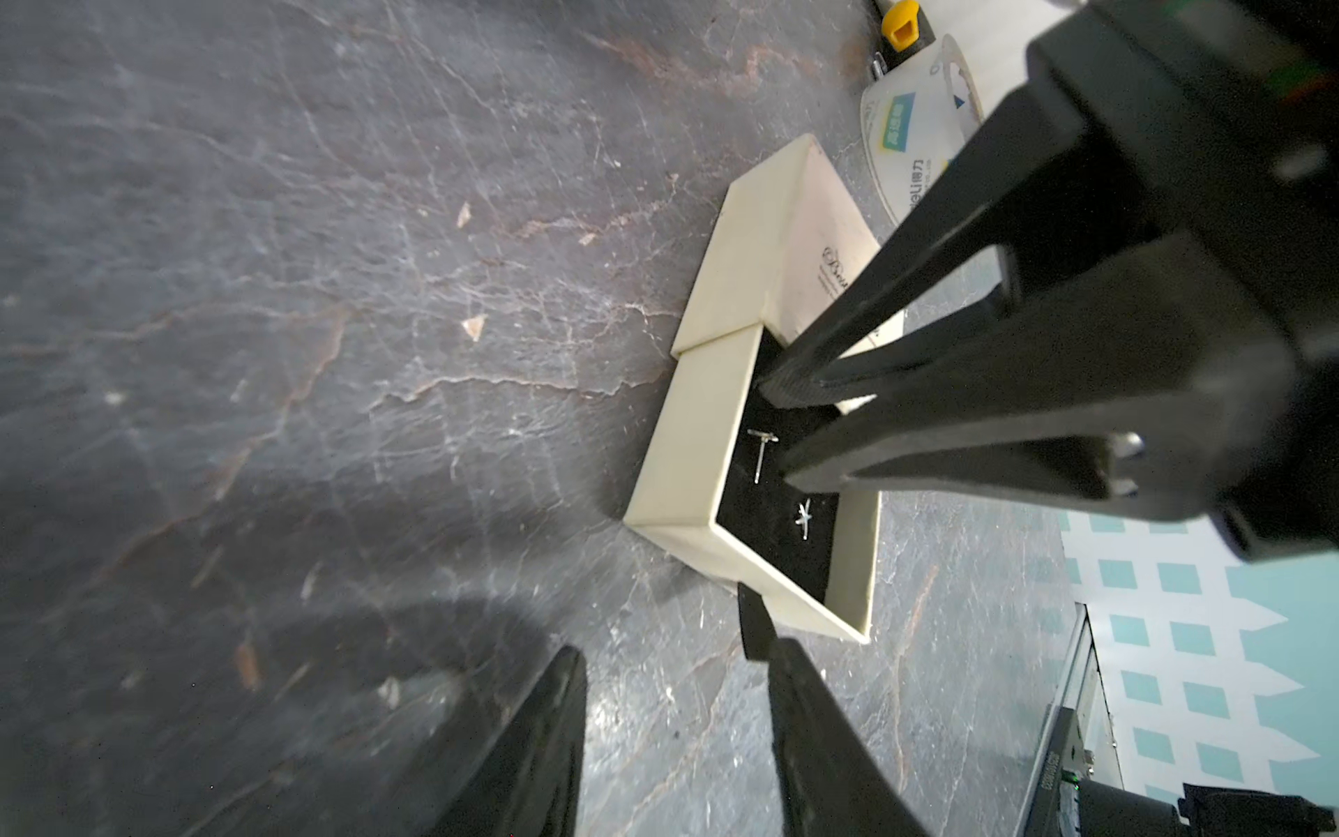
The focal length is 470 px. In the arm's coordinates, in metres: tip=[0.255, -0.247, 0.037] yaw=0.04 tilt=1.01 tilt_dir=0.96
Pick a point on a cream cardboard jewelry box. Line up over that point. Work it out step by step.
Cream cardboard jewelry box: pixel (792, 245)
Going straight down, the gripper lands at: (602, 651)
Gap right in the picture ≈ 0.032 m
Gap up in the picture ≈ 0.101 m
Picture right, in the arm's axes = (cos(yaw), sin(yaw)) = (cos(0.04), sin(0.04)) = (0.999, 0.040)
Picture up, in the arm's axes = (-sin(yaw), cos(yaw)) = (-0.040, 0.999)
Move = gap right × picture right + gap up × picture up = 0.032 × (0.999, 0.040) + 0.101 × (-0.040, 0.999) = (0.028, 0.102) m
New position = tip + move = (0.255, -0.247) + (0.028, 0.102) = (0.283, -0.145) m
Distance to move = √(0.028² + 0.102²) = 0.106 m
Lined up already (within 0.02 m)? 0.106 ≥ 0.02, so no
